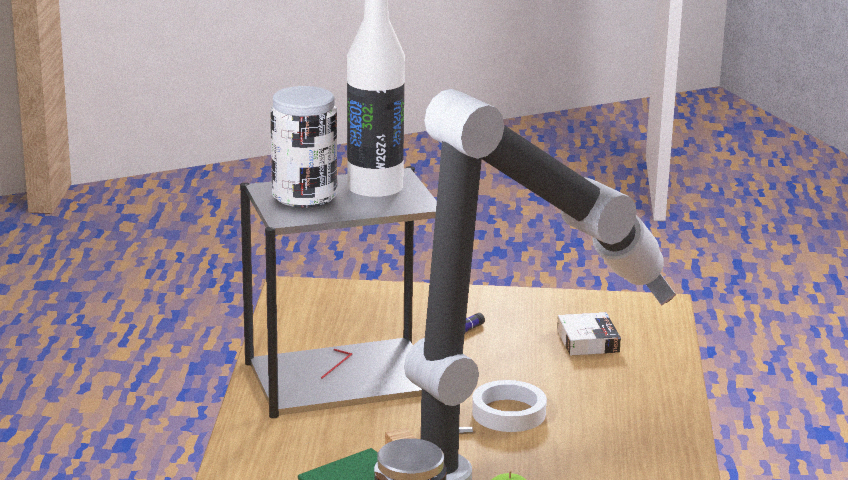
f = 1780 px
Depth comparison of the surface at (382,356) and the surface at (417,259): the farther is the surface at (417,259).
The range from the camera to the box located at (588,333) is 2.58 m.
Between the jar located at (303,146) and the surface at (74,450), the one lying at greater depth is the surface at (74,450).
Measured in 3D, the distance from the surface at (74,450) to the box located at (588,333) is 1.52 m.
The surface at (366,11) and the jar located at (303,146) sit about 0.19 m from each other.
From the lens, the surface at (470,261) is about 2.11 m away.
From the camera's viewpoint, the closer of the surface at (366,11) and the surface at (529,249) is the surface at (366,11).
